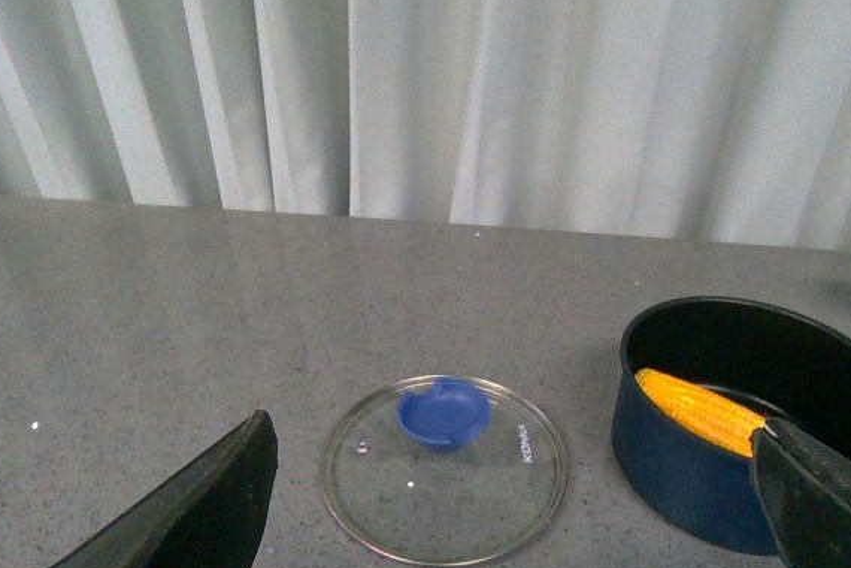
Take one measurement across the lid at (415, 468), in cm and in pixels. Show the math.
Physical span ≈ 16.6 cm
Edge pixels: (324, 461), (565, 481)
Span in pixels = √((565 − 324)² + (481 − 461)²) = 242 px
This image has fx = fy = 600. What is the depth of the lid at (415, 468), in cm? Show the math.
Depth = focal length × physical span ÷ span in pixels = 600 × 16.6 ÷ 242 = 41.2 cm
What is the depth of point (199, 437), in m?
0.44
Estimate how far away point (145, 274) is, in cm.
65.5
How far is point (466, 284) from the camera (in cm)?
63.7
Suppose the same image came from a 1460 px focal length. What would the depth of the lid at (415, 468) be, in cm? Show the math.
Depth = focal length × physical span ÷ span in pixels = 1460 × 16.6 ÷ 242 = 100.1 cm
